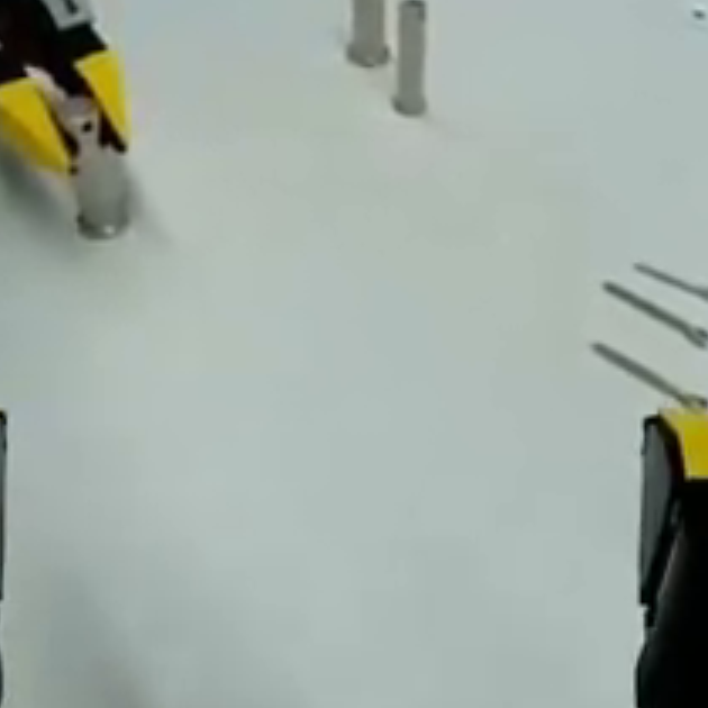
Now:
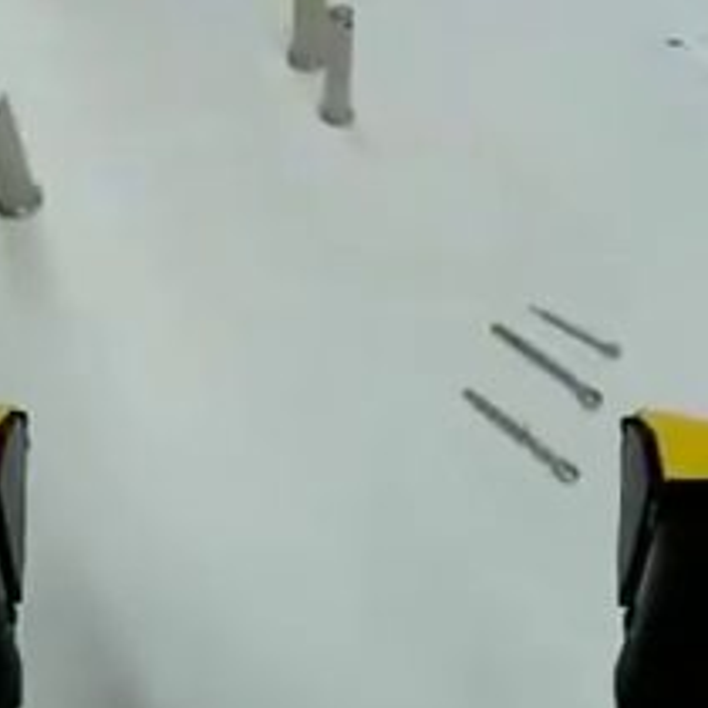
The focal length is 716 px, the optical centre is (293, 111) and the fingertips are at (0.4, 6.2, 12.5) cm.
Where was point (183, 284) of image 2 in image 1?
[297, 280]
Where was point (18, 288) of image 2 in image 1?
[124, 301]
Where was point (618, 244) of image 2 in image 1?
[691, 201]
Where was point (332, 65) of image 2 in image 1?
[402, 58]
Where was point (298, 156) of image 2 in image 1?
[377, 149]
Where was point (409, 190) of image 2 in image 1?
[493, 170]
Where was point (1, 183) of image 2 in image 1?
[84, 202]
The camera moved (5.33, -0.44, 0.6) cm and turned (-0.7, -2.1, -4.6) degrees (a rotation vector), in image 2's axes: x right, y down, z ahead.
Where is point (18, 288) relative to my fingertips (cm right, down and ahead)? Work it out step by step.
Match in image 1: (124, 301)
Lens distortion: too large to triangulate
Depth by eye ≈ 27.8 cm
Right of the camera ≈ -11.5 cm
Down from the camera ≈ 7.4 cm
From the fingertips = (right, down, depth) − fingertips = (-11.5, 7.4, 27.8) − (0.4, 6.2, 12.5) = (-11.9, 1.2, 15.3) cm
Between the fingers? no
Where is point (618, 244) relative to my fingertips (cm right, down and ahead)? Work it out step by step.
Match in image 1: (691, 201)
Lens distortion: too large to triangulate
Depth by eye ≈ 29.5 cm
Right of the camera ≈ 14.6 cm
Down from the camera ≈ 6.0 cm
From the fingertips = (right, down, depth) − fingertips = (14.6, 6.0, 29.5) − (0.4, 6.2, 12.5) = (14.2, -0.2, 17.0) cm
Between the fingers? no
